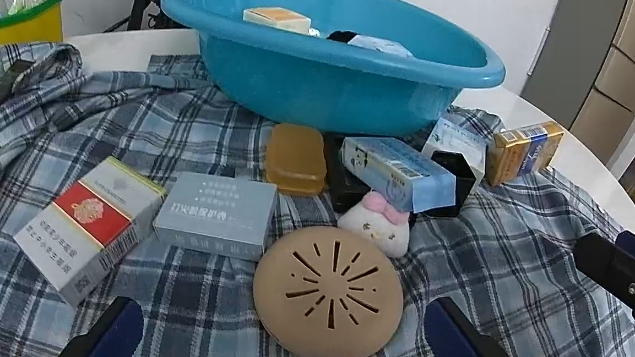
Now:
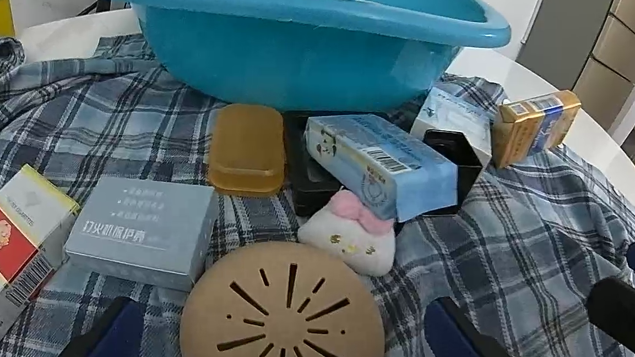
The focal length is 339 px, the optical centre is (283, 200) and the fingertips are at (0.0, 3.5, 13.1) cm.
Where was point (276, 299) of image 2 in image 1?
[325, 265]
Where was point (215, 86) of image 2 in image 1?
[265, 107]
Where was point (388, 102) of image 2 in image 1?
[405, 129]
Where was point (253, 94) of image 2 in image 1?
[298, 116]
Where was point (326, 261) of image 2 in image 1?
[360, 241]
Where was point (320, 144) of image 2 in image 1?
[354, 158]
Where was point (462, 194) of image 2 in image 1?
[460, 200]
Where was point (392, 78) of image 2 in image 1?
[408, 110]
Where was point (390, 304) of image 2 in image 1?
[406, 278]
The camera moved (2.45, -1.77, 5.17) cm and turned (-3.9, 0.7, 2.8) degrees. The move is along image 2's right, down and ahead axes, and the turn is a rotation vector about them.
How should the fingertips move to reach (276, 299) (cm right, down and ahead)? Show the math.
In image 1: (325, 265)
Lens distortion: small
Corrected for the turn = (325, 265) rotated by (3.9, -0.7, -2.8) degrees = (323, 239)
Parallax in y = 239 - 299 = -60 px
Pixels from centre = 239 - 200 = 39 px
Depth = (focal length * move down - pixels from centre * move ahead) / parallax = (339 * (-1.77) - 39 * 5.17) / (-60) = (-600.03 - 201.63) / (-60) = -801.66 / (-60) = 13.4 cm
Right of the camera = (x - centre x) * depth / focal length = (276 - 283) * 13.4 / 339 = -0.3 cm
Down from the camera = (y - centre y) * depth / focal length = (299 - 200) * 13.4 / 339 = 3.9 cm
Offset = (right, down, depth) - fingertips = (-0.3, 3.9, 13.4) - (0.0, 3.5, 13.1) = (-0.3, 0.4, 0.3) cm
Would the fingertips close on that exact spot? yes
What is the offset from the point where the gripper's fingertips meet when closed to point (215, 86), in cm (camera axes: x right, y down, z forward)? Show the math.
In image 1: (265, 107)
Lens distortion: too large to triangulate
Depth ~ 20.5 cm
Right of the camera ~ -4.4 cm
Down from the camera ~ -7.3 cm
Offset = (right, down, depth) - fingertips = (-4.4, -7.3, 20.5) - (0.0, 3.5, 13.1) = (-4.4, -10.8, 7.4) cm
Would the fingertips close on that exact spot? no
